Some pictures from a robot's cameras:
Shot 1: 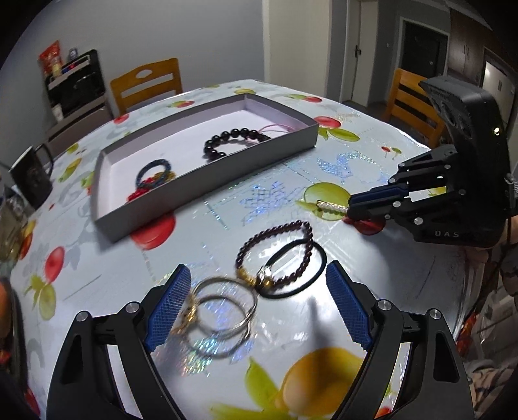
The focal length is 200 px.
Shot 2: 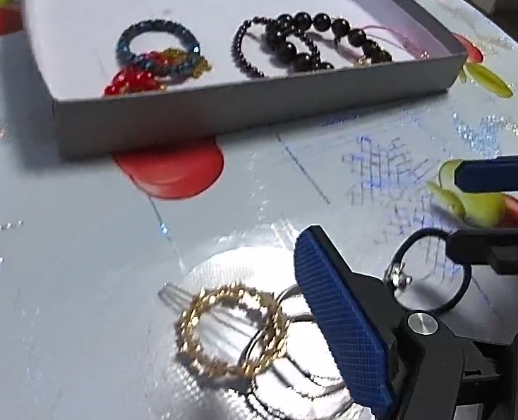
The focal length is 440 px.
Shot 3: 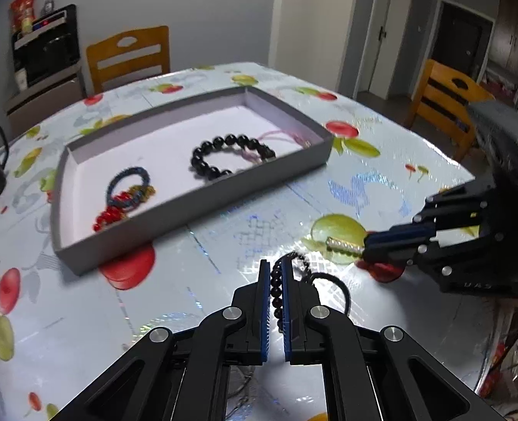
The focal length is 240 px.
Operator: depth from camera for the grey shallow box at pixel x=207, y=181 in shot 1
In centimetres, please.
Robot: 19.6 cm
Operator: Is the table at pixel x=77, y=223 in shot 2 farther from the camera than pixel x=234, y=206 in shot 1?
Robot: no
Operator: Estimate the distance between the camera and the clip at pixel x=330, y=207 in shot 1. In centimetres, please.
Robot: 18.6 cm
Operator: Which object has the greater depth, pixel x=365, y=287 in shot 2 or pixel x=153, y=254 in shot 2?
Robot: pixel x=153, y=254 in shot 2
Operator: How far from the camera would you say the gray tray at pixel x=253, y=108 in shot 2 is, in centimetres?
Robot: 21.4 cm
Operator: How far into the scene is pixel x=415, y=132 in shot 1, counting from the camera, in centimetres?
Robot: 215.1 cm
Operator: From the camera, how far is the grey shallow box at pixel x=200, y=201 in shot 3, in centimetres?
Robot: 18.9 cm
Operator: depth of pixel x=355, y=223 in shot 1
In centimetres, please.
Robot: 17.4 cm
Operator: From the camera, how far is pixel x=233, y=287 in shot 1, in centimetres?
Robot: 14.0 cm
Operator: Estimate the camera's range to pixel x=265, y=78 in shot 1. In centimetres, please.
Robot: 148.9 cm
